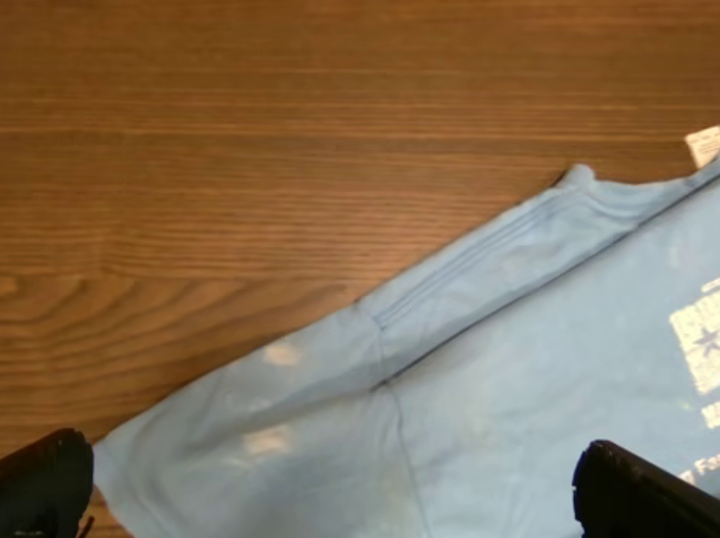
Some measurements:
Input: Is the fabric seen at <621, 318> to the right of the parallel jaws?
Output: yes
Input: Keeping the camera still, which direction would the white size tag have to move to be centred left-to-right in the image? Answer left or right.
Output: left
Input: Moving the fabric seen at <621, 318> toward the white size tag: up or down, as seen in the picture?
Output: up
Input: Will the fingertips go beyond the fabric seen at <621, 318> if the gripper is pushed forward 0.29 metres?
Output: yes
